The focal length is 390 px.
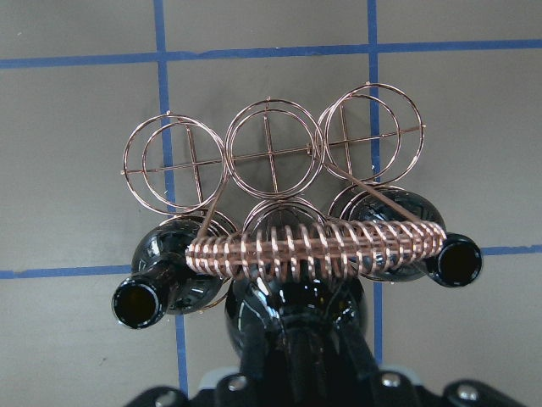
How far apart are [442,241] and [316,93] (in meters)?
0.33

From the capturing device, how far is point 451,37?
440 millimetres

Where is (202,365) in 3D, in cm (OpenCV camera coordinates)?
(-8.8, 19.9, 47.4)

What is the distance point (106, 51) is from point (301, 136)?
23.6 centimetres

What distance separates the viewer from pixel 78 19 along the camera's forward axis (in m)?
0.43

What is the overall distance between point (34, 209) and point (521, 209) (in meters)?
0.57

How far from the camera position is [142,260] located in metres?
0.29

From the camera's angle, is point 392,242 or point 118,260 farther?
point 118,260

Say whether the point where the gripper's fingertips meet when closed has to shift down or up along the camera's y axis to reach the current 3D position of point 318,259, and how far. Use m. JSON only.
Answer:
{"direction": "up", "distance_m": 0.039}

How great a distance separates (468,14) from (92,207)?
1.571 ft

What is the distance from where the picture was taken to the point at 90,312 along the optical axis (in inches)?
18.24

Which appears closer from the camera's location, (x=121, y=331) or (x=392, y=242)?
(x=392, y=242)

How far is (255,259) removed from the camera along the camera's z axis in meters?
0.13

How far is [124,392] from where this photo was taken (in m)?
0.47

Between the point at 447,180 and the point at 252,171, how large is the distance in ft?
0.75

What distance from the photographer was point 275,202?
1.397 feet

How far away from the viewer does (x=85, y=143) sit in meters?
0.44

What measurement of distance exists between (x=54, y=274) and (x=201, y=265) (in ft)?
1.31

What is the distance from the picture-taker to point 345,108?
1.460 ft

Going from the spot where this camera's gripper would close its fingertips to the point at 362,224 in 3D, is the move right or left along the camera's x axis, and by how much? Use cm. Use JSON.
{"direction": "right", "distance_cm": 2.1}

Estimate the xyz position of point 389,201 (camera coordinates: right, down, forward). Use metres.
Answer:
(0.078, 0.001, 0.268)

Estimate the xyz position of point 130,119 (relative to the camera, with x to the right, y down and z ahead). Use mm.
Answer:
(-163, -90, 440)

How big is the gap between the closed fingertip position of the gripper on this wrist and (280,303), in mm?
21

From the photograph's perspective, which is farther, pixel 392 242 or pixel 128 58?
pixel 128 58

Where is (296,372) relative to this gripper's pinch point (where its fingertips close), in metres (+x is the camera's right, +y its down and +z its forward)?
(-0.004, -0.005, -0.034)
